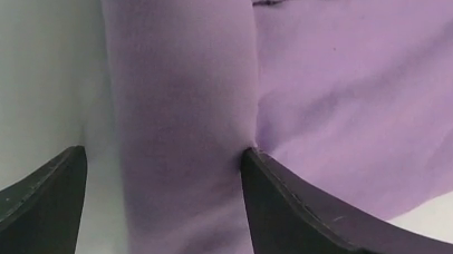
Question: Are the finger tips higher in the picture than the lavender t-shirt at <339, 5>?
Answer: No.

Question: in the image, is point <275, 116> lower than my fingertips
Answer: No.

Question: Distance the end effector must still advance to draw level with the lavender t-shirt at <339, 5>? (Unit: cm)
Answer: The gripper's remaining advance to be level with the lavender t-shirt at <339, 5> is 6.5 centimeters.

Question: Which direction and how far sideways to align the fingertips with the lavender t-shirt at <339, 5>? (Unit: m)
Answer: Lining my fingers up with the lavender t-shirt at <339, 5> takes a sideways move of 0.073 meters to the right.

